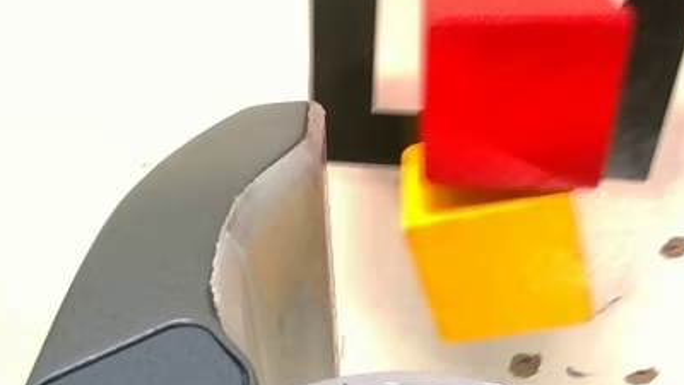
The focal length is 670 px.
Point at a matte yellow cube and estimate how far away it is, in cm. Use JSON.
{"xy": [498, 260], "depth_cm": 16.4}
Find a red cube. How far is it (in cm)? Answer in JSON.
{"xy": [529, 43], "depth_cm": 13.6}
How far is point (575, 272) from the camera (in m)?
0.163
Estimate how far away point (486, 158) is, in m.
0.150
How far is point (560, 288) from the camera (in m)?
0.166
